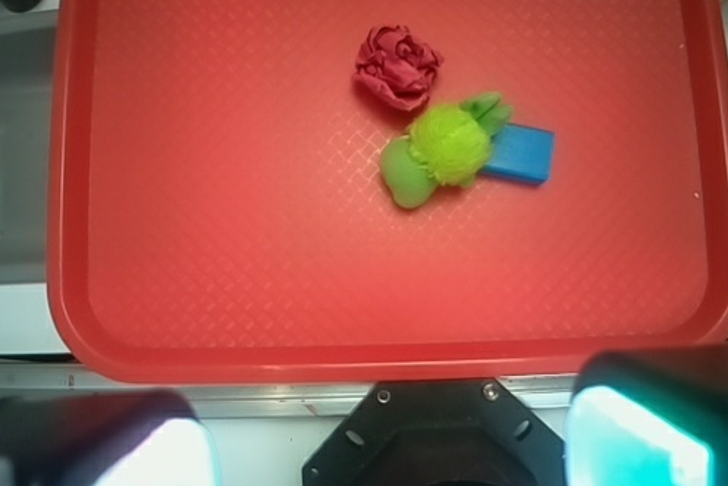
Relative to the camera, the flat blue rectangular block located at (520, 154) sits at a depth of 28 cm.
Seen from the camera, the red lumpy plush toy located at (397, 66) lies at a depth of 26 cm.
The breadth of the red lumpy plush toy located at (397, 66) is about 5 cm.
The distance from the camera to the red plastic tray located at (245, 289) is 29 cm.
